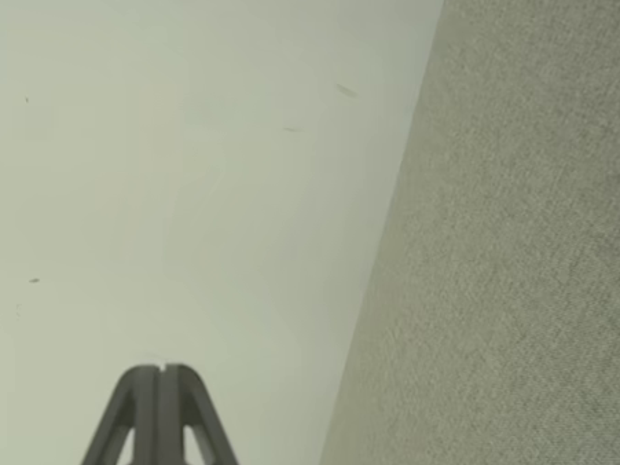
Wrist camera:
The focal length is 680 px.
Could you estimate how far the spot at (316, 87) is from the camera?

0.518 metres

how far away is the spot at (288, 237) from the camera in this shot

0.564 metres

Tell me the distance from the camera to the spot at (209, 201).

0.537 metres

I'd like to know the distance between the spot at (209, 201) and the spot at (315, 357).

0.180 metres

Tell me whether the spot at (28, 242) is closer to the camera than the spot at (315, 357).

yes

